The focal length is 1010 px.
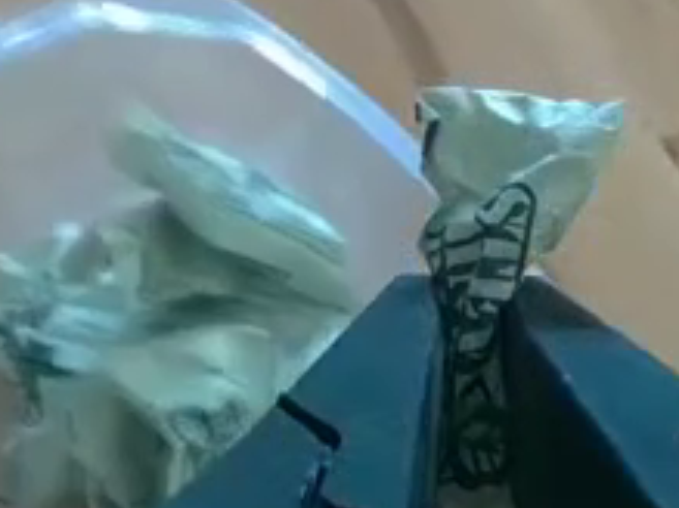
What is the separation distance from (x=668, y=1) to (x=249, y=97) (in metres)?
0.113

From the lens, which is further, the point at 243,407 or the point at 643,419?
the point at 243,407

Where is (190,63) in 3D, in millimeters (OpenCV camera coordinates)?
(-29, -37, 194)

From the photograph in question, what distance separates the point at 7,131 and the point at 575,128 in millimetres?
119

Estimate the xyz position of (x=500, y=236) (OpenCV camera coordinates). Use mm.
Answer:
(16, -2, 101)

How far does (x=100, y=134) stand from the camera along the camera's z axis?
0.192m

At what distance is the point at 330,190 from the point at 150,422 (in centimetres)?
7.0

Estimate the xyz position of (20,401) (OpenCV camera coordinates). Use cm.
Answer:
(-5.5, 2.5, 18.1)

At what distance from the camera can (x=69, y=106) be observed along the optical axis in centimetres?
18.7

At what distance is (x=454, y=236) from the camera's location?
0.102 metres

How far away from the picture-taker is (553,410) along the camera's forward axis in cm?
8.6

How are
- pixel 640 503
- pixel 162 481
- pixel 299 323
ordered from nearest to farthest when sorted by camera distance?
pixel 640 503 < pixel 162 481 < pixel 299 323

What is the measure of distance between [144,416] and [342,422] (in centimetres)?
8.8

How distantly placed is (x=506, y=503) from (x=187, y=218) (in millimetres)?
87

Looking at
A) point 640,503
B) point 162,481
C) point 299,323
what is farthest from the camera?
point 299,323

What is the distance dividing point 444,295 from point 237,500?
1.70 inches

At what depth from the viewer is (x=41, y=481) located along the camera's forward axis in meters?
0.164

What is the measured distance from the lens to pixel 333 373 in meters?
0.082

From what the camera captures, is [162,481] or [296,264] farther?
[296,264]

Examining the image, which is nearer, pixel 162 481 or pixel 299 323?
pixel 162 481

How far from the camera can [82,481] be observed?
0.162 meters

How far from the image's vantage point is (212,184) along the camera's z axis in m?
0.172

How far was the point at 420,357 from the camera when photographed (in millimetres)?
85
